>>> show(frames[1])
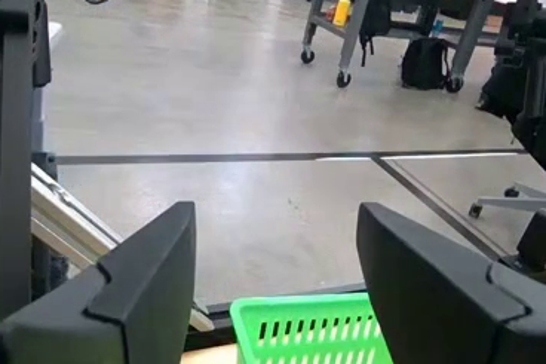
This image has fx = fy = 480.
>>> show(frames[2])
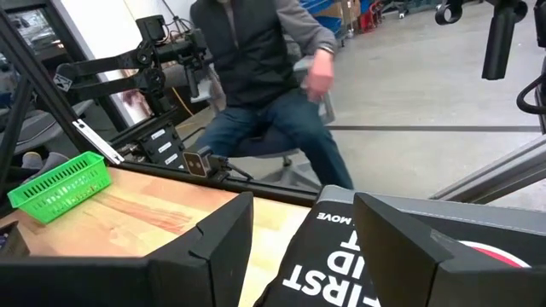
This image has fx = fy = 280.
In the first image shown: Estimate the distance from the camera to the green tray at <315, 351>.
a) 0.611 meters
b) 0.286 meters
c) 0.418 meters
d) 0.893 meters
b

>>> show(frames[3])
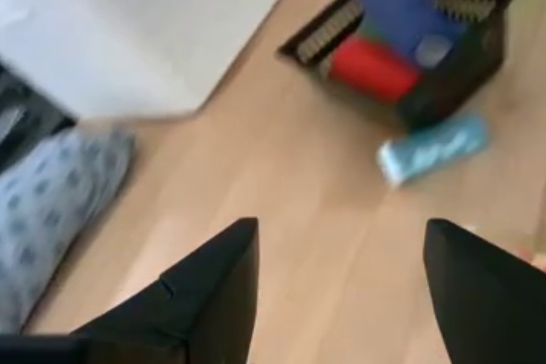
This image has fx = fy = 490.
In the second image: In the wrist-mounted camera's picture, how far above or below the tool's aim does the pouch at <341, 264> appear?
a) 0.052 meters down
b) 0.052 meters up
a

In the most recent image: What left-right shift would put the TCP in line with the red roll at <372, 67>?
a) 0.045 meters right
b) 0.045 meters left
a

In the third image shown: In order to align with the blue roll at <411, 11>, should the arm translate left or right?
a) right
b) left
a

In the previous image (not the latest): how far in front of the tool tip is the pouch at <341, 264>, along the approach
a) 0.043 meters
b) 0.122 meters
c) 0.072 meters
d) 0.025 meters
d

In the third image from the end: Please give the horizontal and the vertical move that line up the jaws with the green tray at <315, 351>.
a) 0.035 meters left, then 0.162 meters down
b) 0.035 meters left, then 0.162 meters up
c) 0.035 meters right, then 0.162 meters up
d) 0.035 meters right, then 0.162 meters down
d

